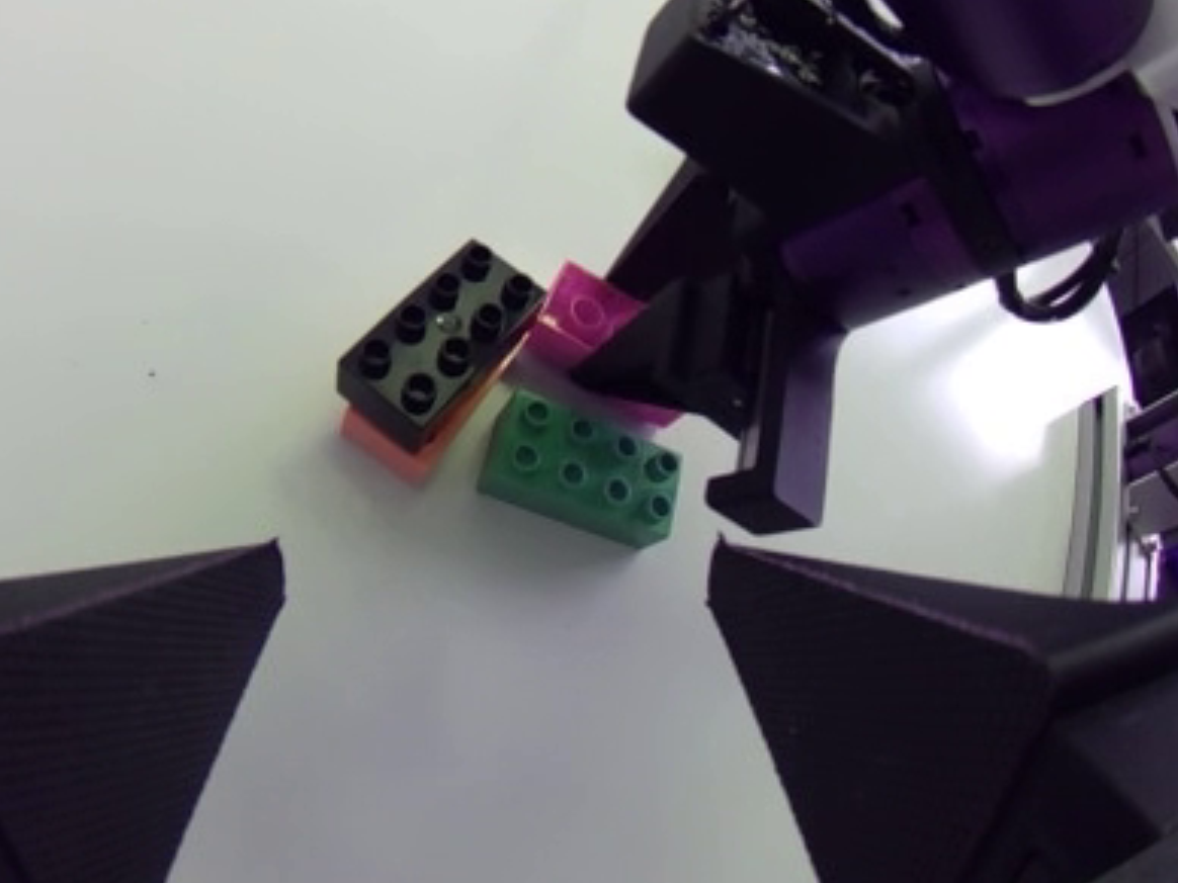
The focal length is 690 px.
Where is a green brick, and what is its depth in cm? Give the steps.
Location: (572, 468)
Edges: (494, 437), (672, 506)
Size in the image = √((672 − 494)² + (506 − 437)²) = 191 px
True size ≈ 6.4 cm
Depth = focal length × true size / size in the image = 690 × 6.4 / 191 = 23.1 cm
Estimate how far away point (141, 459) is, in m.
0.199
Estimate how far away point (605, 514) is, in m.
0.215
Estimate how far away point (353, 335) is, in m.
0.238
